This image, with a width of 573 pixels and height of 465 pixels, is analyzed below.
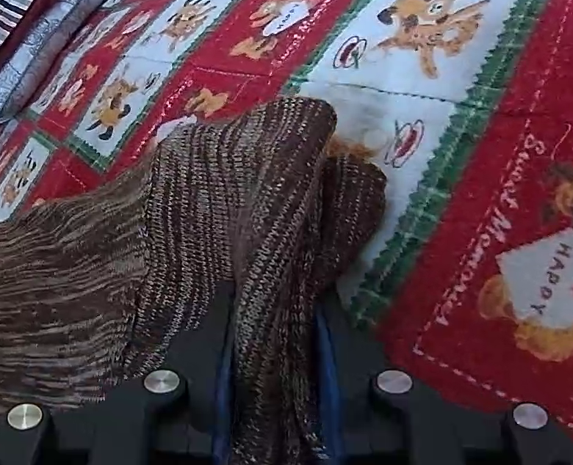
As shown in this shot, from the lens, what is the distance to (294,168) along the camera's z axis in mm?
114

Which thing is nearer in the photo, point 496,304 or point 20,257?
point 496,304

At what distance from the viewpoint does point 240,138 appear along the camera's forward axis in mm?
127

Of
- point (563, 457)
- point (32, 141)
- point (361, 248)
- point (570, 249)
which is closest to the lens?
point (563, 457)

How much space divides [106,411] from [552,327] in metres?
0.09

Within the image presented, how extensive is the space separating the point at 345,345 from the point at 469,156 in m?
0.07

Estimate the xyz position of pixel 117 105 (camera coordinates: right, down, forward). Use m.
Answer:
(-0.111, -0.081, 0.271)

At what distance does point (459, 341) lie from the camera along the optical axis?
0.10 metres

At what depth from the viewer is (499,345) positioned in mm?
94

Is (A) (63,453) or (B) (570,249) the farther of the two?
(B) (570,249)

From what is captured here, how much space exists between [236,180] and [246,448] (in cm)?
6.9

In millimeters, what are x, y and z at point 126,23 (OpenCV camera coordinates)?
(-147, -189, 361)

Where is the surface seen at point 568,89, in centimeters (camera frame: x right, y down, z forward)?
(8.2, -3.9, 10.7)

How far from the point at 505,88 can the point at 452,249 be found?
2.12 inches

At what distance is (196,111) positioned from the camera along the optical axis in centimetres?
21.8

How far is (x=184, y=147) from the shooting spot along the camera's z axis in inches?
5.32

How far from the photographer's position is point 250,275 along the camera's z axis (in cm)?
10.3

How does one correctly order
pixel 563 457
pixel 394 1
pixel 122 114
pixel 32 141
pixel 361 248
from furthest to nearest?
pixel 32 141, pixel 122 114, pixel 394 1, pixel 361 248, pixel 563 457

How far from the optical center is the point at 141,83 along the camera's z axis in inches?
10.59

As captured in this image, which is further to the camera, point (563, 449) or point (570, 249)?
point (570, 249)

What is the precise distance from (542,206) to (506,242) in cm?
1.3

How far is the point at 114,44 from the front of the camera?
33.8 centimetres
